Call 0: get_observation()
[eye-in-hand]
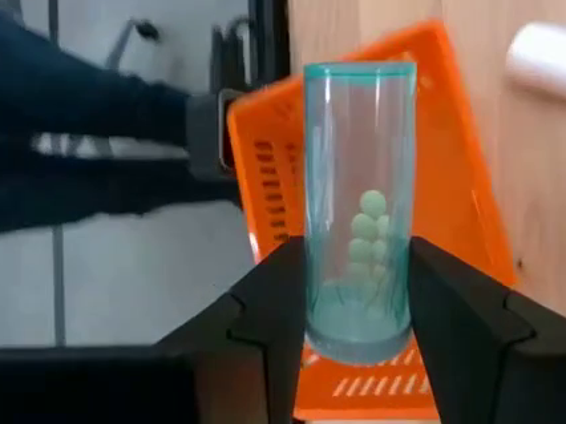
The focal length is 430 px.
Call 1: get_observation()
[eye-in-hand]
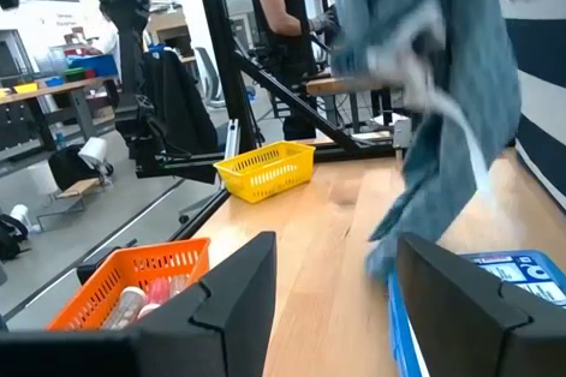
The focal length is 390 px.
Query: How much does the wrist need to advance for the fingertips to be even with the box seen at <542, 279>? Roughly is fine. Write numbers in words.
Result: six inches
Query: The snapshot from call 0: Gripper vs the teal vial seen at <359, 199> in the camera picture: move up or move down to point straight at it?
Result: up
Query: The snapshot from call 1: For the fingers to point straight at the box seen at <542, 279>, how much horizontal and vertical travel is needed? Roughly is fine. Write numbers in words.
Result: right seven inches / down five inches
